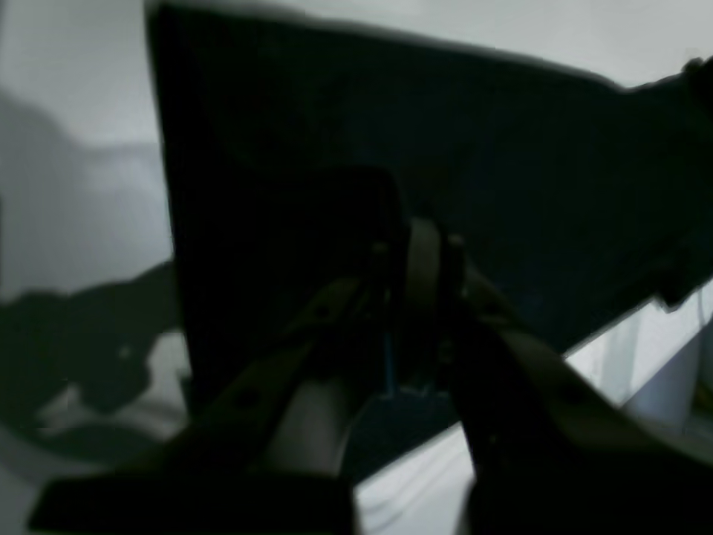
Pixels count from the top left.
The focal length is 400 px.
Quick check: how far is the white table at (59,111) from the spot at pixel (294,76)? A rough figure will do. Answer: 0.08 metres.
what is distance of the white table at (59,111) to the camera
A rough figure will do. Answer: 0.16 metres.
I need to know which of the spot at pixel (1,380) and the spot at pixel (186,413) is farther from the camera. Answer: The spot at pixel (186,413).
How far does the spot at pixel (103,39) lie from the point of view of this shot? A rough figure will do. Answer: 0.16 metres.
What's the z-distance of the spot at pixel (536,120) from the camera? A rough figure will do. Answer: 0.26 metres.
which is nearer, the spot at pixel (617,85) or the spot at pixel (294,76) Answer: The spot at pixel (294,76).
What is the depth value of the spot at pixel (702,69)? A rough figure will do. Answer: 0.37 metres.
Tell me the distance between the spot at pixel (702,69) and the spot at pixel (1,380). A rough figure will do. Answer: 0.58 metres.
